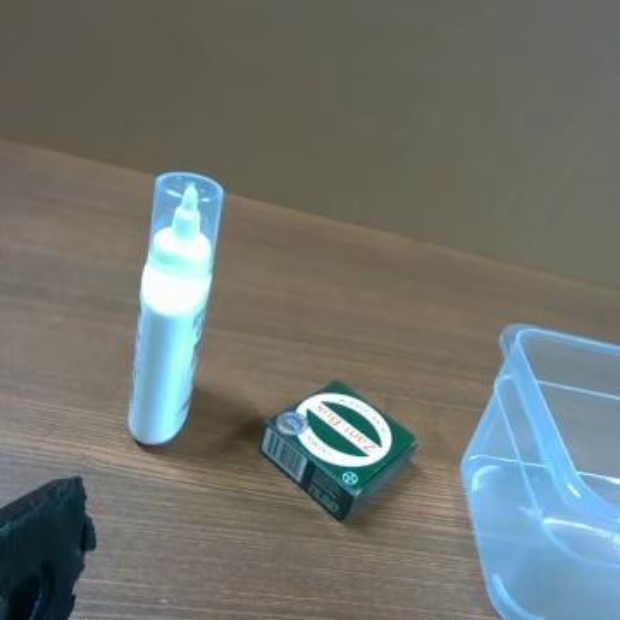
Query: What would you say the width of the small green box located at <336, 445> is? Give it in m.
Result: 0.066m
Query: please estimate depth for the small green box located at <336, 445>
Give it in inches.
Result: 11.7in
